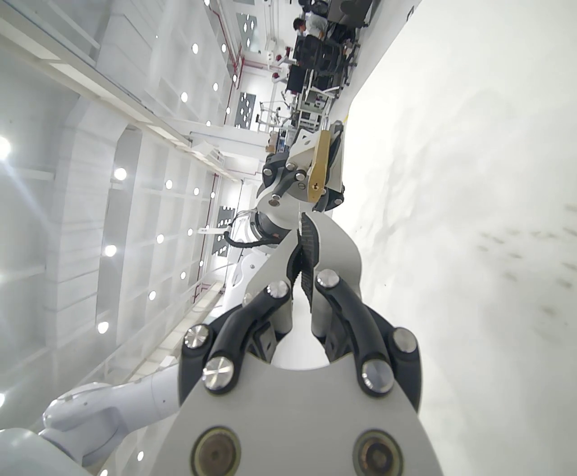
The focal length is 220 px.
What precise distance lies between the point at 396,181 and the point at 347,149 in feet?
0.971

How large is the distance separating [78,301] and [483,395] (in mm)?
4744

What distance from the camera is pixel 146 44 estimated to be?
337.1cm

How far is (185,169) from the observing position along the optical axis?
5237mm

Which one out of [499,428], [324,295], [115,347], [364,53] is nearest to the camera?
[324,295]

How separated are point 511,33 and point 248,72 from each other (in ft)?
24.302

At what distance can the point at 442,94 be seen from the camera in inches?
8.90

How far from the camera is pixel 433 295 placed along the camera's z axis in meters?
0.192

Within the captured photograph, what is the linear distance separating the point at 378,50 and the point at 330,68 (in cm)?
136.5

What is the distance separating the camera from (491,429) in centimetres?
11.6

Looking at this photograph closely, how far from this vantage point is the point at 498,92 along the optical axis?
0.517ft

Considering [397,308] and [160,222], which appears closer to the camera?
[397,308]

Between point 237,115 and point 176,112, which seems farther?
point 237,115

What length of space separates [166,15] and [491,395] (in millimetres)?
5764

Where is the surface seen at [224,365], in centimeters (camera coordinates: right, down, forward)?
(-2.0, 4.1, 6.1)

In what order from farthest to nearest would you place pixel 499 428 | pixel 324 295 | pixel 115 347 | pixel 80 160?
1. pixel 115 347
2. pixel 80 160
3. pixel 499 428
4. pixel 324 295

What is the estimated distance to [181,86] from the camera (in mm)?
4380

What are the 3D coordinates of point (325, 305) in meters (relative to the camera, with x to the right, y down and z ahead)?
(0.013, 0.031, 0.083)

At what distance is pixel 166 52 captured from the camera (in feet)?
12.505

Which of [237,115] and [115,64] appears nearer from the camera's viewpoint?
[115,64]

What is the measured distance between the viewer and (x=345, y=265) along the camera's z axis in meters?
0.089

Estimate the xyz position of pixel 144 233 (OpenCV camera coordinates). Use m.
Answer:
(-3.121, 0.180, 4.337)

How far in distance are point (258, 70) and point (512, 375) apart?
7.555m
